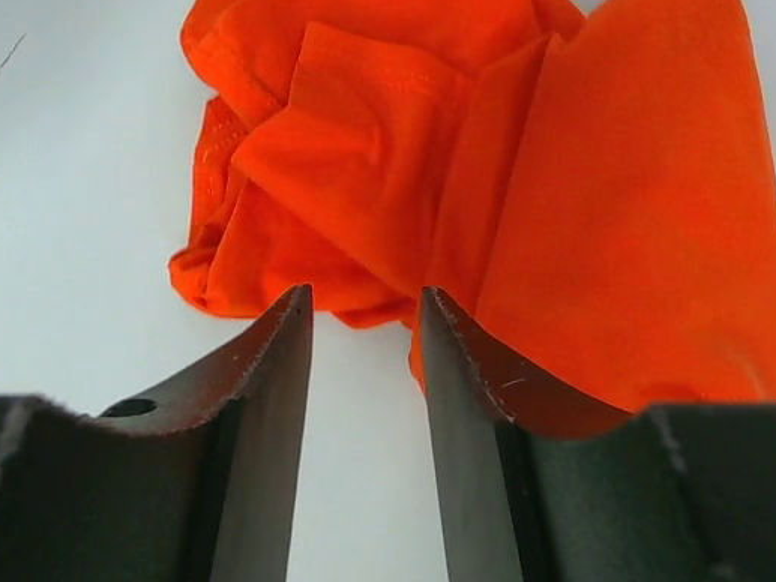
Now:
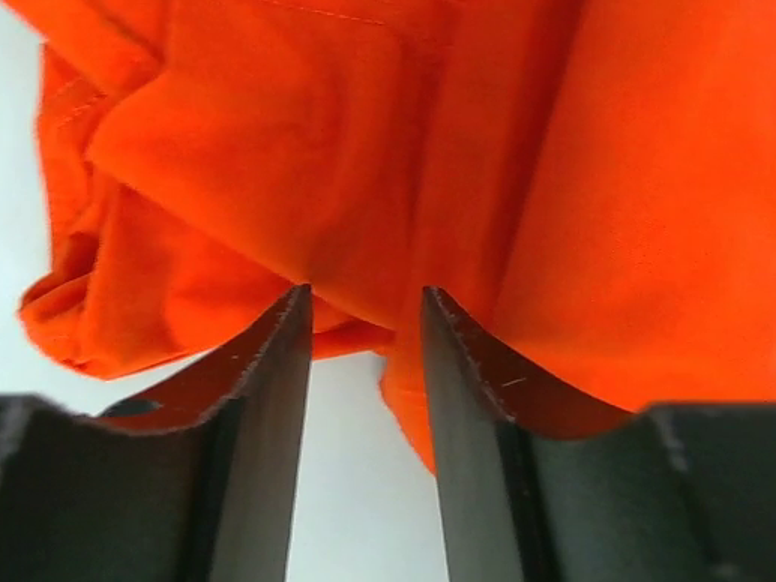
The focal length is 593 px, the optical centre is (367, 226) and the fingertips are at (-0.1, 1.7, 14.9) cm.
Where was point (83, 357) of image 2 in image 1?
[207, 296]
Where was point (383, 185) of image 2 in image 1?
[415, 195]
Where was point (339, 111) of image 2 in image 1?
[391, 146]
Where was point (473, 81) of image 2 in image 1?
[474, 133]
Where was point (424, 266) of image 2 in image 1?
[439, 253]
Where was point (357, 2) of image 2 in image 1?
[408, 79]
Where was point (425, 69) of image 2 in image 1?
[446, 123]
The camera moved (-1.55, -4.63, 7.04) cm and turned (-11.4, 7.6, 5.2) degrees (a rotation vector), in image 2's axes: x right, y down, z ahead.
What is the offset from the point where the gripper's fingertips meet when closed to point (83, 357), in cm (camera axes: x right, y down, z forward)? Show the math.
Same point in image 1: (207, 296)
Lens distortion: small
With the camera's turn undone = (207, 296) rotated by (11.4, -7.6, -5.2) degrees = (122, 197)
Disparity in y = 197 − 357 = -160 px
Pixels from centre = 197 − 226 = -29 px
Depth = (focal length × move down − pixels from centre × move ahead) ÷ disparity = (593 × (-4.63) − (-29) × 7.04) ÷ (-160) = (-2745.59 − (-204.16)) ÷ (-160) = -2541.43 ÷ (-160) = 15.9 cm
Right of the camera = (x − centre x) × depth ÷ focal length = (83 − 367) × 15.9 ÷ 593 = -7.6 cm
Down from the camera = (y − centre y) × depth ÷ focal length = (357 − 226) × 15.9 ÷ 593 = 3.5 cm
Offset = (right, down, depth) − fingertips = (-7.6, 3.5, 15.9) − (-0.1, 1.7, 14.9) = (-7.5, 1.8, 1.0) cm
Would the fingertips close on that exact spot? no
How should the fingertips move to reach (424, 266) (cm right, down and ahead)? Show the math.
Same point in image 1: (439, 253)
Lens distortion: small
With the camera's turn undone = (439, 253) rotated by (11.4, -7.6, -5.2) degrees = (357, 131)
Disparity in y = 131 − 266 = -135 px
Pixels from centre = 131 − 226 = -95 px
Depth = (focal length × move down − pixels from centre × move ahead) ÷ disparity = (593 × (-4.63) − (-95) × 7.04) ÷ (-135) = (-2745.59 − (-668.8)) ÷ (-135) = -2076.79 ÷ (-135) = 15.4 cm
Right of the camera = (x − centre x) × depth ÷ focal length = (424 − 367) × 15.4 ÷ 593 = 1.5 cm
Down from the camera = (y − centre y) × depth ÷ focal length = (266 − 226) × 15.4 ÷ 593 = 1.0 cm
Offset = (right, down, depth) − fingertips = (1.5, 1.0, 15.4) − (-0.1, 1.7, 14.9) = (1.6, -0.7, 0.5) cm
Would the fingertips close on that exact spot? maybe
